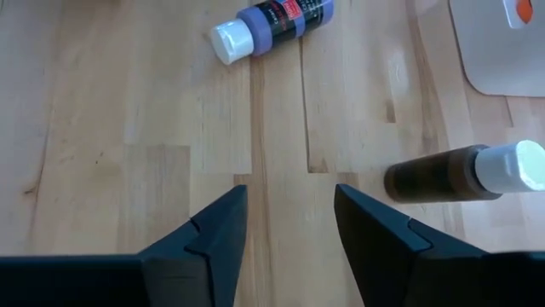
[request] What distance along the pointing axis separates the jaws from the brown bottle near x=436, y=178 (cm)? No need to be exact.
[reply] 7cm.
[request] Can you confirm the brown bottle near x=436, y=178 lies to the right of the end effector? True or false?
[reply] True.
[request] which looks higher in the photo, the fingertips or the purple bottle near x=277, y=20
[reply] The purple bottle near x=277, y=20.
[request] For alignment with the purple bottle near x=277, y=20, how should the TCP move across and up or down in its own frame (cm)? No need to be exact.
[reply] 1cm to the left; 7cm up.
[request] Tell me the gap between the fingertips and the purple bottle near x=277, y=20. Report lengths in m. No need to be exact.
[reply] 0.14m.
